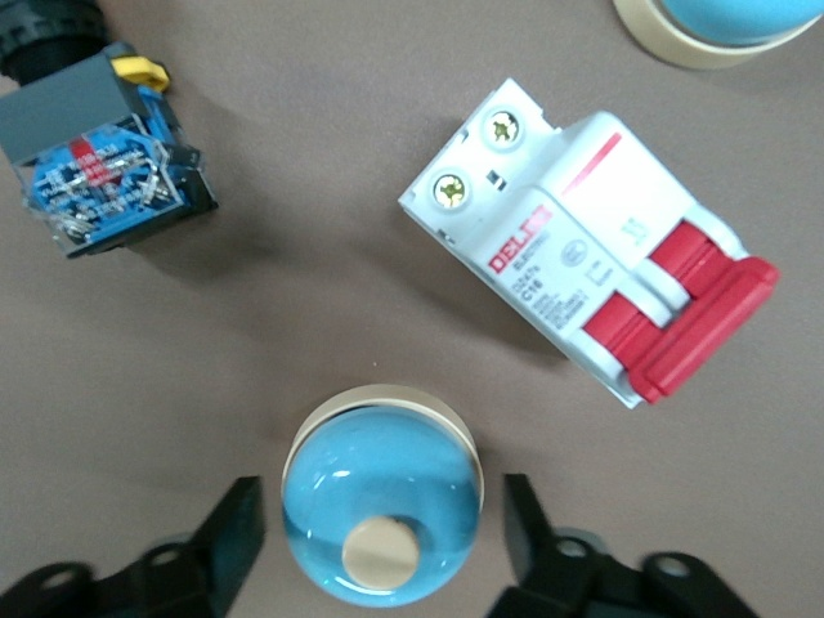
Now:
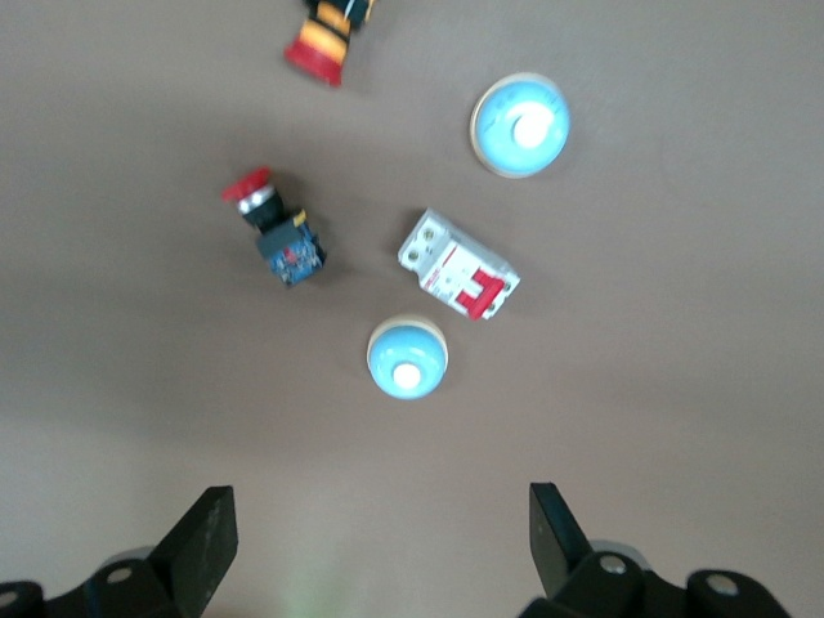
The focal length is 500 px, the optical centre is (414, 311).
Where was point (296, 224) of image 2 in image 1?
[123, 77]
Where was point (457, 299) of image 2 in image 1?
[596, 323]
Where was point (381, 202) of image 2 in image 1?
[370, 91]
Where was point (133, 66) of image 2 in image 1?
out of view
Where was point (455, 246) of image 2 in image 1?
[615, 132]
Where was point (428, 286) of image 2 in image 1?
[499, 268]
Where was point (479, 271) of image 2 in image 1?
[685, 231]
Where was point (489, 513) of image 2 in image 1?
out of view
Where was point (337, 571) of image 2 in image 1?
out of view
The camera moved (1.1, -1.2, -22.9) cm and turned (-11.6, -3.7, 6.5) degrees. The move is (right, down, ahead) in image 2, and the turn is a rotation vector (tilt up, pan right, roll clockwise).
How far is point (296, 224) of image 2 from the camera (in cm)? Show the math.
Same point in image 1: (123, 77)
Lens distortion: small
Corrected for the turn = (123, 77) rotated by (11.6, 3.7, -6.5) degrees = (102, -11)
Shift in y = -11 − 224 = -235 px
Pixels from centre = -11 − 311 = -322 px
Depth = (focal length × move down − pixels from centre × move ahead) / shift = (500 × (-1.2) − (-322) × (-22.9)) / (-235) = (-600 − 7373.8) / (-235) = -7973.8 / (-235) = 33.9 cm
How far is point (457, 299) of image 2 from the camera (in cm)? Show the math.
Same point in image 1: (596, 323)
Lens distortion: small
Corrected for the turn = (596, 323) rotated by (11.6, 3.7, -6.5) degrees = (632, 196)
Shift in x = 632 − 457 = 175 px
Pixels from centre = 632 − 414 = 218 px
Depth = (focal length × move right − pixels from centre × move ahead) / shift = (500 × 1.1 − 218 × (-22.9)) / 175 = (550 − (-4992.2)) / 175 = 5542.2 / 175 = 31.7 cm
